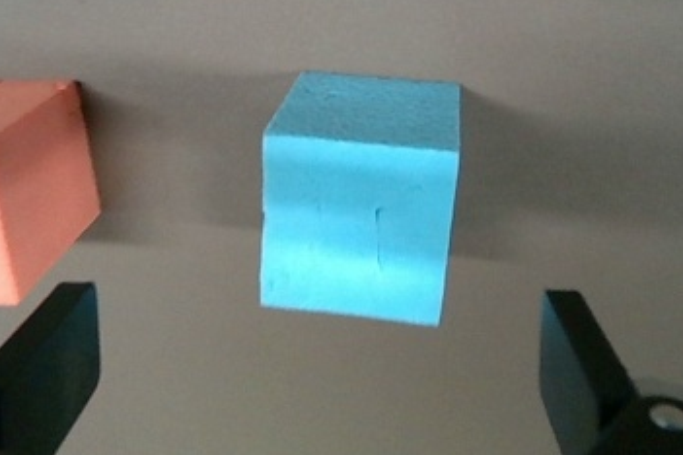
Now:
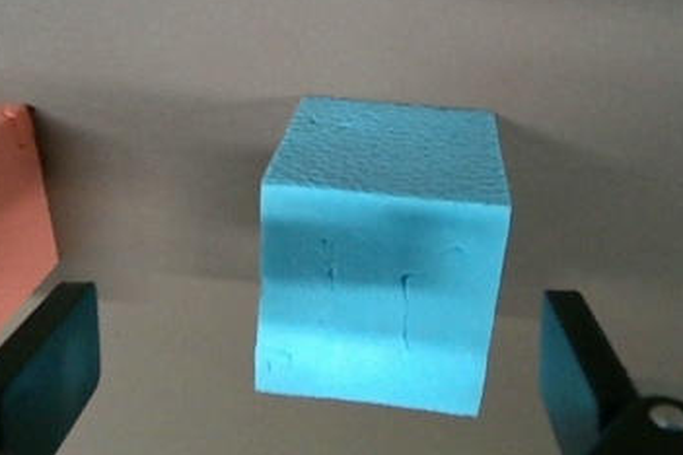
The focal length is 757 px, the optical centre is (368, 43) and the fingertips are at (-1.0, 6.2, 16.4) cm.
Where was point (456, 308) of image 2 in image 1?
[418, 235]
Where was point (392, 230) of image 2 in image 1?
[367, 171]
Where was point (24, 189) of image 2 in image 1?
[74, 149]
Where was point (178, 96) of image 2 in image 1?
[198, 72]
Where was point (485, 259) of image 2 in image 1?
[441, 194]
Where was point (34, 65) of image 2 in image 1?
[80, 47]
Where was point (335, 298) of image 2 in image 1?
[323, 228]
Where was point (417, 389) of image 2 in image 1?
[390, 303]
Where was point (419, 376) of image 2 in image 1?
[391, 292]
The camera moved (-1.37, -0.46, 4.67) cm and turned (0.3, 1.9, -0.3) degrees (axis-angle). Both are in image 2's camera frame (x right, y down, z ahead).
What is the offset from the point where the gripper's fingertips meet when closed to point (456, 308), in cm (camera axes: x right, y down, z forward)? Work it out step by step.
Match in image 1: (418, 235)
Lens distortion: small
Corrected for the turn = (418, 235) rotated by (-0.3, -1.9, 0.3) degrees = (392, 239)
Parallax in y = 239 - 308 = -69 px
Pixels from centre = 239 - 43 = 196 px
Depth = (focal length * move down - pixels from centre * move ahead) / parallax = (757 * (-0.46) - 196 * 4.67) / (-69) = (-348.22 - 915.32) / (-69) = -1263.54 / (-69) = 18.3 cm
Right of the camera = (x - centre x) * depth / focal length = (456 - 368) * 18.3 / 757 = 2.1 cm
Down from the camera = (y - centre y) * depth / focal length = (308 - 43) * 18.3 / 757 = 6.4 cm
Offset = (right, down, depth) - fingertips = (2.1, 6.4, 18.3) - (-1.0, 6.2, 16.4) = (3.1, 0.2, 1.9) cm
Is that point where the fingertips would close? no
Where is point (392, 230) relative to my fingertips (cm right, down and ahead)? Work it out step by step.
Match in image 1: (367, 171)
Lens distortion: small
Corrected for the turn = (367, 171) rotated by (-0.3, -1.9, 0.3) degrees = (341, 175)
Parallax in y = 175 - 230 = -55 px
Pixels from centre = 175 - 43 = 132 px
Depth = (focal length * move down - pixels from centre * move ahead) / parallax = (757 * (-0.46) - 132 * 4.67) / (-55) = (-348.22 - 616.44) / (-55) = -964.66 / (-55) = 17.5 cm
Right of the camera = (x - centre x) * depth / focal length = (392 - 368) * 17.5 / 757 = 0.6 cm
Down from the camera = (y - centre y) * depth / focal length = (230 - 43) * 17.5 / 757 = 4.3 cm
Offset = (right, down, depth) - fingertips = (0.6, 4.3, 17.5) - (-1.0, 6.2, 16.4) = (1.6, -1.9, 1.1) cm
Is that point where the fingertips would close? maybe
